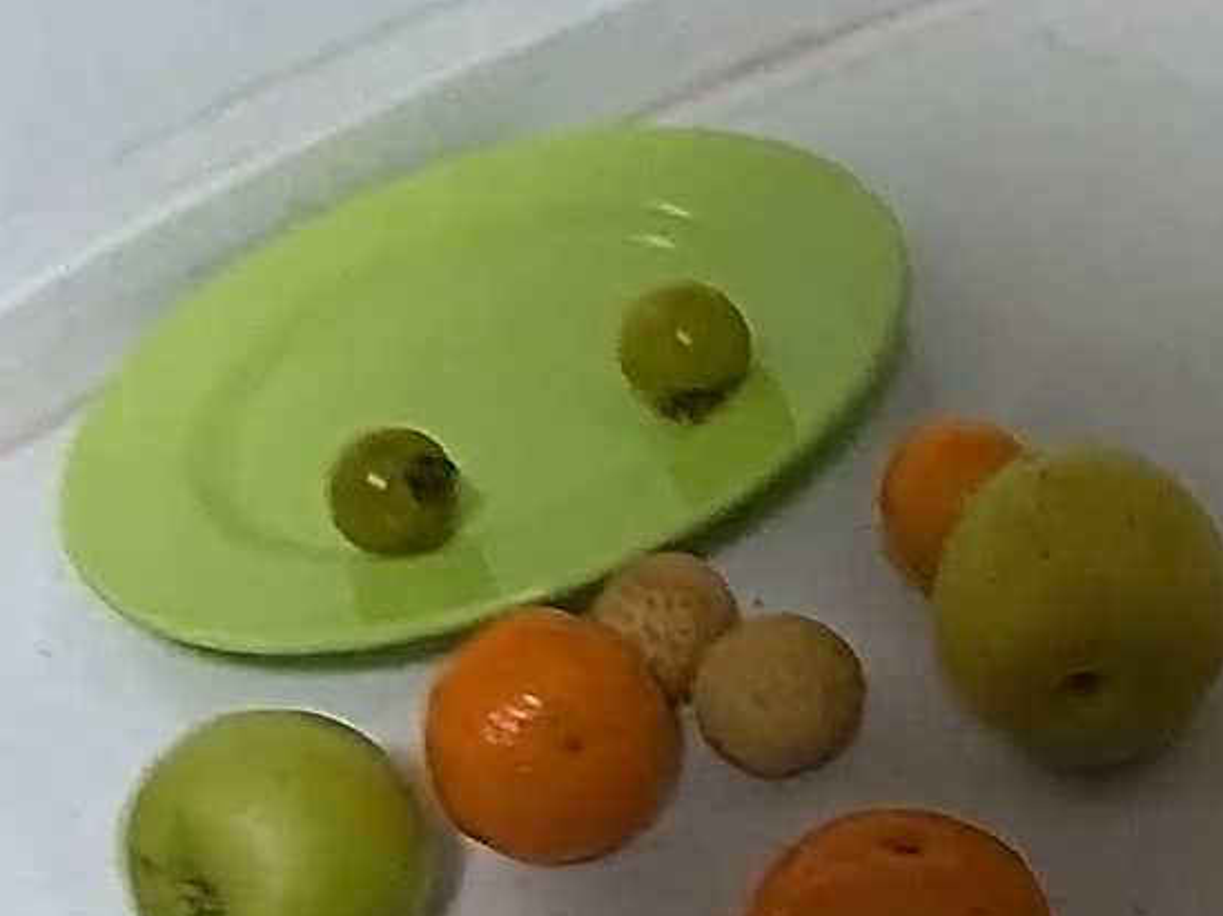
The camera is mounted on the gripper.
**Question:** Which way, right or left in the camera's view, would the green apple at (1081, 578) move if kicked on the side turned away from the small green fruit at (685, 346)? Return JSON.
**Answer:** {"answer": "left"}

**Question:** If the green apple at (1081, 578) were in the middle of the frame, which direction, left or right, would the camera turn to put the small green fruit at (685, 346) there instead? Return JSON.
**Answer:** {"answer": "left"}

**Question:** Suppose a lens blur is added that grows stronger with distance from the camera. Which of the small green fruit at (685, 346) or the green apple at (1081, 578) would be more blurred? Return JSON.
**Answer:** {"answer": "the small green fruit"}

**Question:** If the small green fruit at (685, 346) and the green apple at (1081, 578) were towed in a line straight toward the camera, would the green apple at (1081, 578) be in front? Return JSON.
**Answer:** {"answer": "yes"}

